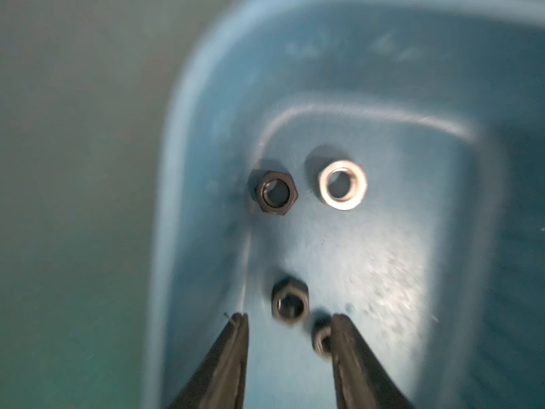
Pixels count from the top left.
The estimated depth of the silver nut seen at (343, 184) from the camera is twelve centimetres.
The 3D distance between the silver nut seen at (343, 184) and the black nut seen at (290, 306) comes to seven centimetres.
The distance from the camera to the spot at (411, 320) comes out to thirteen centimetres.
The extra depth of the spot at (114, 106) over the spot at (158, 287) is six centimetres.
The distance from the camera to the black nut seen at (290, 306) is thirteen centimetres.
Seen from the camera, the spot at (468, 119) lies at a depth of eleven centimetres.
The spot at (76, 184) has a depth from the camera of fourteen centimetres.
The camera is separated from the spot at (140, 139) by thirteen centimetres.
